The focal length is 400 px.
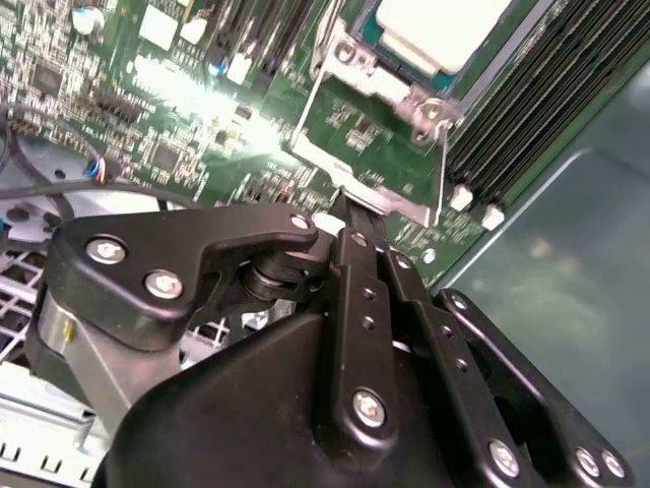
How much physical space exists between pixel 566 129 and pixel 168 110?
0.185m

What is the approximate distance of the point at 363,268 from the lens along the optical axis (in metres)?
0.108

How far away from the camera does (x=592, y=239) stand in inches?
6.30

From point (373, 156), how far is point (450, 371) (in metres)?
0.135

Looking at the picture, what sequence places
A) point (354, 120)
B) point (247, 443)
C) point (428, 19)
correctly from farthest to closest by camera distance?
point (354, 120)
point (428, 19)
point (247, 443)

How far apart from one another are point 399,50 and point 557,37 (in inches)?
2.63

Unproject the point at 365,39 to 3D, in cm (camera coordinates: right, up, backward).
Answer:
(1.7, 8.3, -16.3)

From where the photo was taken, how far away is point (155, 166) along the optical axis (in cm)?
20.0

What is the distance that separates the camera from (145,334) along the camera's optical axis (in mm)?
67

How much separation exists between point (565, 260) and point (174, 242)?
157 millimetres

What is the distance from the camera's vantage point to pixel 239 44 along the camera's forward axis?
0.538ft

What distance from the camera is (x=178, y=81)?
17.8 cm

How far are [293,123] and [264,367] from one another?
141 mm

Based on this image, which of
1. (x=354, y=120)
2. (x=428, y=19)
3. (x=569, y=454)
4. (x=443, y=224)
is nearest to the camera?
(x=569, y=454)

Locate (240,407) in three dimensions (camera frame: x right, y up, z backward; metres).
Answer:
(-0.013, -0.025, -0.061)

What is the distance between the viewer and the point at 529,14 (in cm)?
16.1

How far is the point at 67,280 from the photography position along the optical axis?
2.58 inches

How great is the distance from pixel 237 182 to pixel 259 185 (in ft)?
0.037

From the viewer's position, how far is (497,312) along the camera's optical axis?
18.8 centimetres

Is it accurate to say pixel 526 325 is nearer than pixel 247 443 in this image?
No

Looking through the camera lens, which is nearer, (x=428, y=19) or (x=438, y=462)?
(x=438, y=462)

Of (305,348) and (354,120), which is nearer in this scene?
(305,348)

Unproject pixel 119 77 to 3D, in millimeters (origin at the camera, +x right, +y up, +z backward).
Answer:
(-91, 73, -177)
